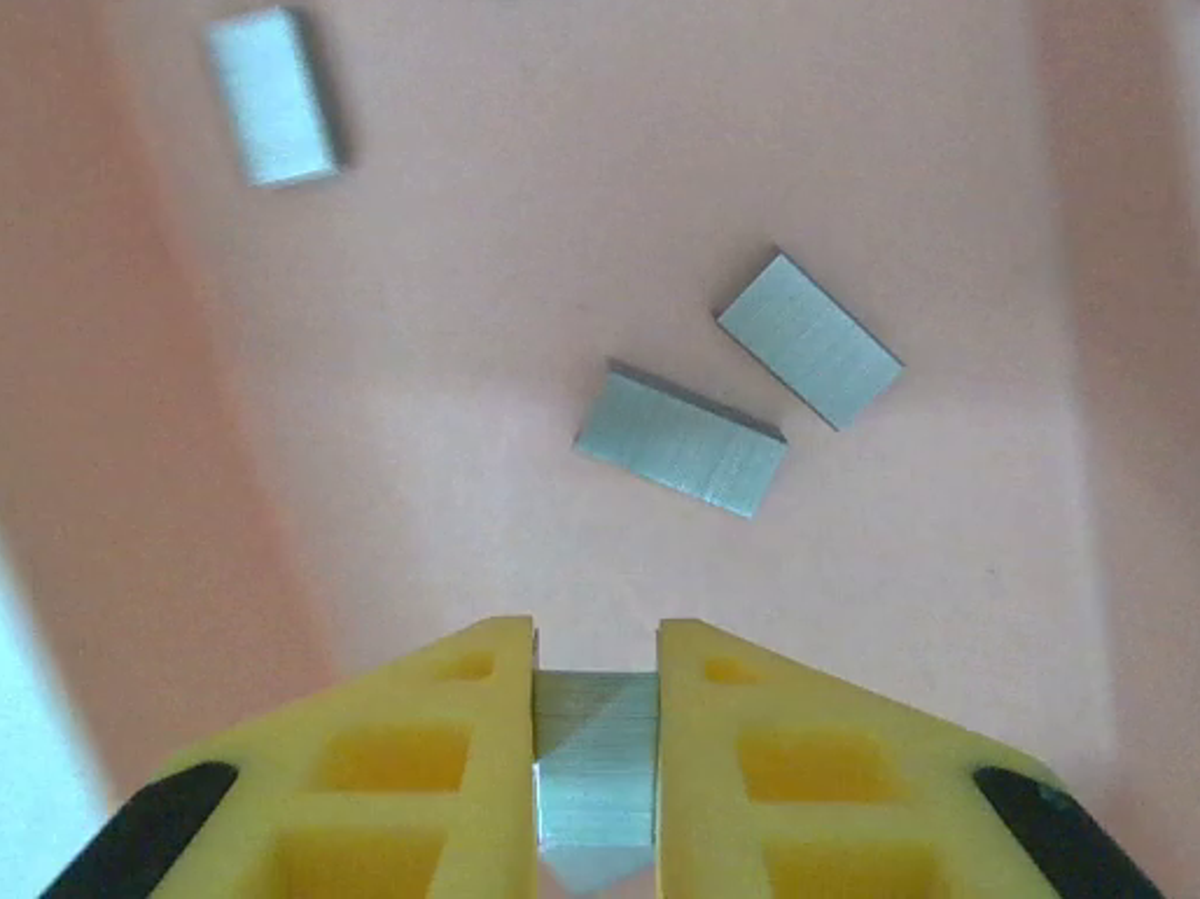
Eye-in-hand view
Quick check: width of the grey staple strip located at (783, 316)? Report lengths in inches. Tell me briefly.
Answer: roughly 0.5 inches
How long is the grey staple strip located at (783, 316)? Report lengths in inches. Tell me briefly.
Answer: 0.9 inches or so.
